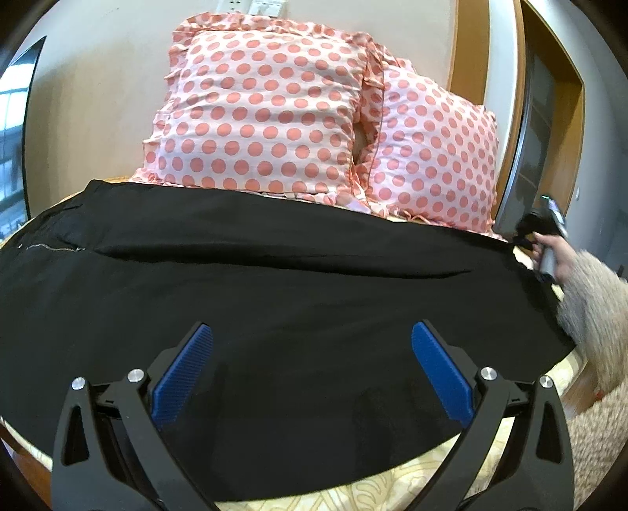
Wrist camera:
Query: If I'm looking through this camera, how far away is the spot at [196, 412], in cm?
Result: Approx. 9.2 centimetres
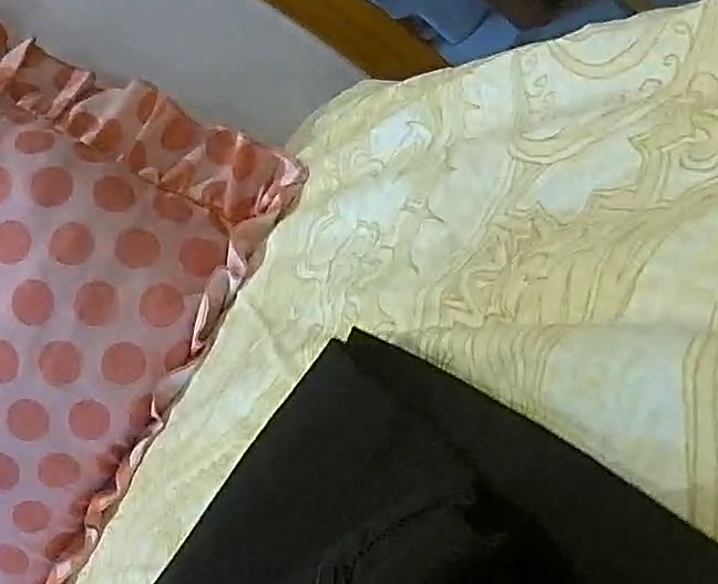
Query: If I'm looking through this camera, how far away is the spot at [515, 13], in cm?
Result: Approx. 205.7 centimetres
